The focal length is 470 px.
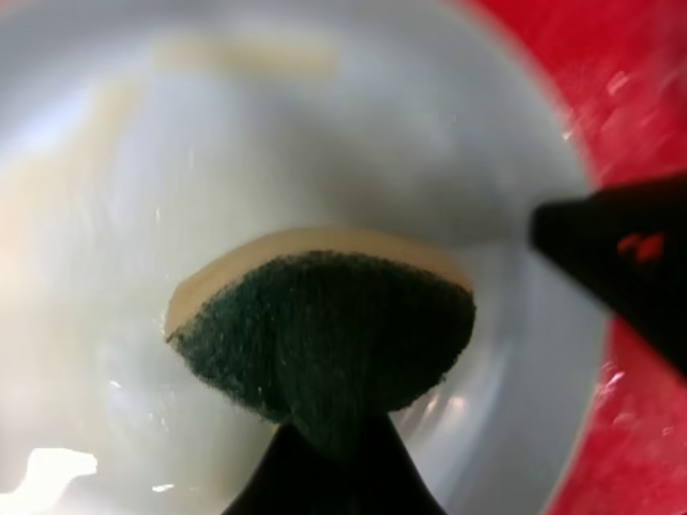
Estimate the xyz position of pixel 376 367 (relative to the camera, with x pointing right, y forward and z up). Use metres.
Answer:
(0.006, 0.087, -0.020)

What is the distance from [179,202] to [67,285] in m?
0.031

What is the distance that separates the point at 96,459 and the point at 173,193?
0.226ft

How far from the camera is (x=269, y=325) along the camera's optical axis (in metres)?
0.087

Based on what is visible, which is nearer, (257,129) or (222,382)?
(222,382)

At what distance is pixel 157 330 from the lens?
0.115 metres

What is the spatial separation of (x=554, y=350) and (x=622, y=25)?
0.361 feet

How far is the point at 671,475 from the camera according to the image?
203 millimetres

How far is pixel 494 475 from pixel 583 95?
0.432 feet

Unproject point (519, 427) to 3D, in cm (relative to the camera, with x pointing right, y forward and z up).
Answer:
(6.2, 16.5, -6.0)

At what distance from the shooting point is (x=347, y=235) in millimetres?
130

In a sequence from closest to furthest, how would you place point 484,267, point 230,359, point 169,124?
point 230,359, point 169,124, point 484,267

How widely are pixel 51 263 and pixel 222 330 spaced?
4.8 cm

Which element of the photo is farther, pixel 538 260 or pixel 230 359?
pixel 538 260

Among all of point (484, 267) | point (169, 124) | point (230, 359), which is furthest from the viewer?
point (484, 267)

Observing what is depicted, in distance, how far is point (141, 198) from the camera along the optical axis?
0.359ft

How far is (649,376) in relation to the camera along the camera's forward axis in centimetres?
18.6

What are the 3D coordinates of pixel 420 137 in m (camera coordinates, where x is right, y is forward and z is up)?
(0.022, 0.133, 0.034)

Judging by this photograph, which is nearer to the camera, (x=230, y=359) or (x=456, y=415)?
(x=230, y=359)

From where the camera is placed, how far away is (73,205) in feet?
0.343

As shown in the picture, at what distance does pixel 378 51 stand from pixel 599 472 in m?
0.178

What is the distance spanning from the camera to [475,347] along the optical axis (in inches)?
6.00

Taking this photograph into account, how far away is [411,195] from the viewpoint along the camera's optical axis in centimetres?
13.5
